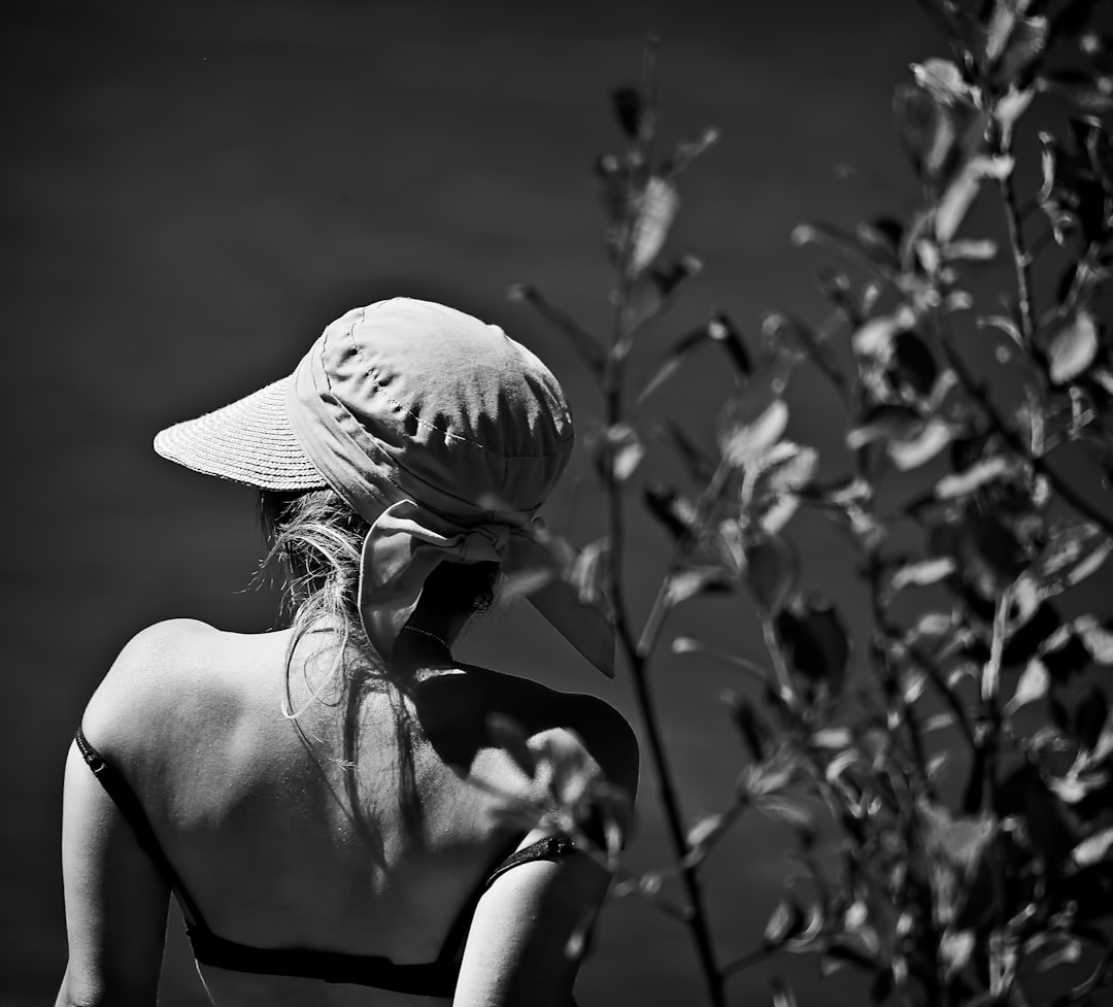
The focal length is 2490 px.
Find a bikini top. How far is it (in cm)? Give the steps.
Position in the image: (309, 959)
Edge pixels: (89, 768), (460, 954)
Size in the image = √((460 - 89)² + (954 - 768)²) = 415 px
Physical size ≈ 28.2 cm
Distance = focal length × physical size / size in the image = 2490 × 28.2 / 415 = 169.2 cm
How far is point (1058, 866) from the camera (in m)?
1.126
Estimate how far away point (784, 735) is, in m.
1.131
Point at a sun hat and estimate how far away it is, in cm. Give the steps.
Position in the image: (412, 454)
Edge pixels: (268, 383), (612, 628)
Size in the image = √((612 - 268)² + (628 - 383)²) = 422 px
Physical size ≈ 28.1 cm
Distance = focal length × physical size / size in the image = 2490 × 28.1 / 422 = 165.8 cm
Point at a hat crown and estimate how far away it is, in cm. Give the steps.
Position in the image: (443, 406)
Edge pixels: (321, 337), (561, 471)
Size in the image = √((561 - 321)² + (471 - 337)²) = 275 px
Physical size ≈ 18.3 cm
Distance = focal length × physical size / size in the image = 2490 × 18.3 / 275 = 165.7 cm
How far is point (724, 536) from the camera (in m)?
1.154
